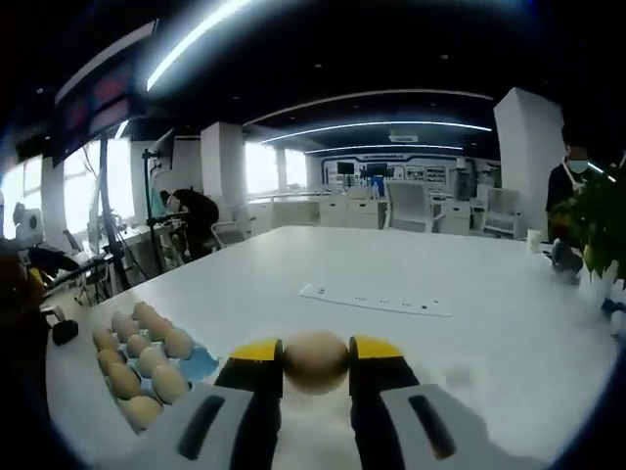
1. how much further back is the white power strip at [377, 299] compared to the egg tray at [199, 364]
Tell me briefly.
My estimate is 17.6 centimetres.
2. Is the surface at [468, 114] less than 100 centimetres from the camera? True or false?
false
3. farther from camera: the brown egg at [315, 360] or the surface at [143, 250]? Tell me briefly.
I think the surface at [143, 250].
4. If I'm looking through this camera, how far away is the surface at [395, 123]? Tell me briefly.
I'd estimate 455.7 centimetres.
5. Relative to the camera, is the surface at [380, 358] farther off than the surface at [221, 136]? True or false?
false
6. What distance separates the egg tray at [199, 364] from the surface at [221, 136]? Tell me briefly.
Around 449.9 centimetres, point to point.
7. Let me know the depth of the surface at [146, 296]. Tell me briefly.
Estimated at 37.2 centimetres.
8. If I'm looking through this camera, how far away is the surface at [191, 288]? Tell me briefly.
The depth is 42.9 centimetres.
